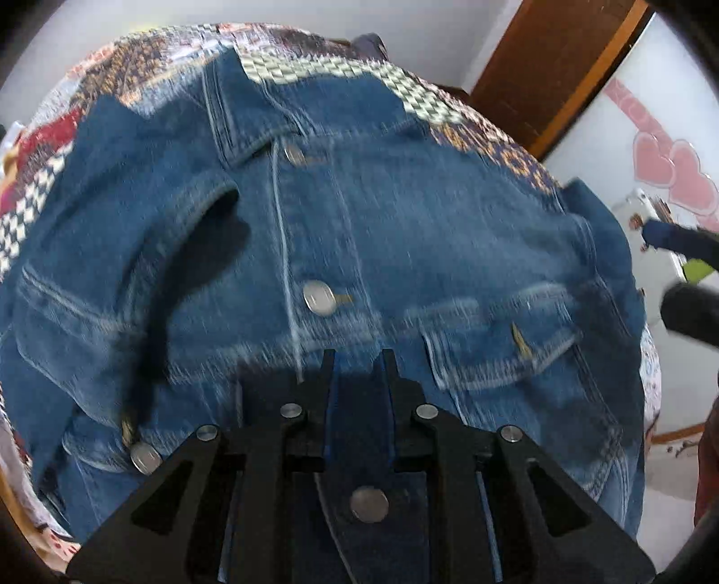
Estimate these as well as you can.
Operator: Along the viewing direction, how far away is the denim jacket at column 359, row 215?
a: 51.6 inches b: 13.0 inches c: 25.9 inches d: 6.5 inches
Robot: d
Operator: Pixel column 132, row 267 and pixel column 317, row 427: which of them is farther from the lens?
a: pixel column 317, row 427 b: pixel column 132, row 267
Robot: b
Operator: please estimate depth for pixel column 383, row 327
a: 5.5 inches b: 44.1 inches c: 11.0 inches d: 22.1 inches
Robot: a
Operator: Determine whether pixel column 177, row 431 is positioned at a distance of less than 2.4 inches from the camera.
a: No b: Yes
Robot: a
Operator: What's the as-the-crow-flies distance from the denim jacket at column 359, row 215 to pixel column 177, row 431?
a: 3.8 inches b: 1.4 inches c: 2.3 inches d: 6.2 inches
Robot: d
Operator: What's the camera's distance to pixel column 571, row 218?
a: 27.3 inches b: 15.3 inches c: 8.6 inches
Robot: c
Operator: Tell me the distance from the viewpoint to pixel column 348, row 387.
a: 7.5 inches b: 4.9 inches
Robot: b
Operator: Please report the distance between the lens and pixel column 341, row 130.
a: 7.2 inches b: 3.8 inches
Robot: a
